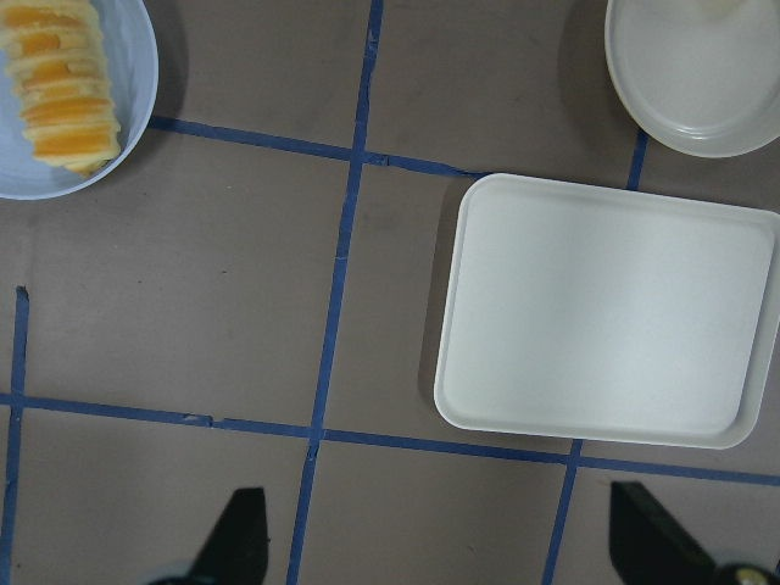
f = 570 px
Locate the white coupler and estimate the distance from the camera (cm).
Can't see any white coupler.
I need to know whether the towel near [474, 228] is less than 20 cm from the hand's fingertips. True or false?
No towel visible.
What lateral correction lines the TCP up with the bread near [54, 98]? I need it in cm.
Left by 24.7 cm.
